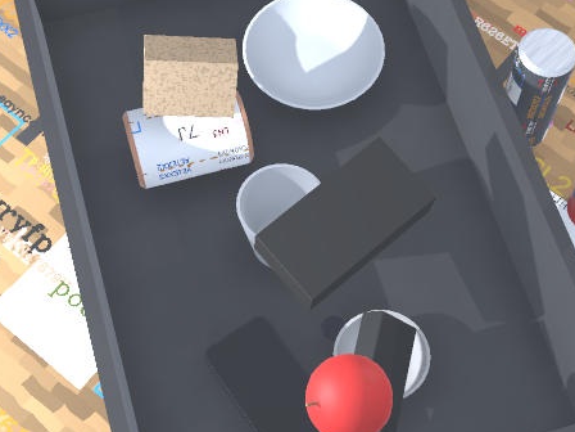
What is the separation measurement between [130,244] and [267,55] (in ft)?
0.802

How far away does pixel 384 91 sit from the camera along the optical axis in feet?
3.602

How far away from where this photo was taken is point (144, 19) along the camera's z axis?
1137 mm

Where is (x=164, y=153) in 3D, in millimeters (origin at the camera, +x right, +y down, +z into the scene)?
(-112, -57, 992)

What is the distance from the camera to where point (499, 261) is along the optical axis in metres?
1.013

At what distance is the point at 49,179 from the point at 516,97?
1.483ft

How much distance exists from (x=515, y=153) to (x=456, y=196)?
0.391ft

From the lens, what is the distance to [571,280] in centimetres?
87.9

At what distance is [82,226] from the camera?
91.2cm

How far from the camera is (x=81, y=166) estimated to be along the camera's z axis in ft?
3.471

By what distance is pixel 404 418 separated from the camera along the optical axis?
37.21 inches

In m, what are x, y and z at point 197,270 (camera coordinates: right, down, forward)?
(-0.084, 0.051, 1.009)

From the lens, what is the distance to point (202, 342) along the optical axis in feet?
3.205

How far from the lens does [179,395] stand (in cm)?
95.5

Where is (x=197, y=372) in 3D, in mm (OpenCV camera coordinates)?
(-81, 139, 964)
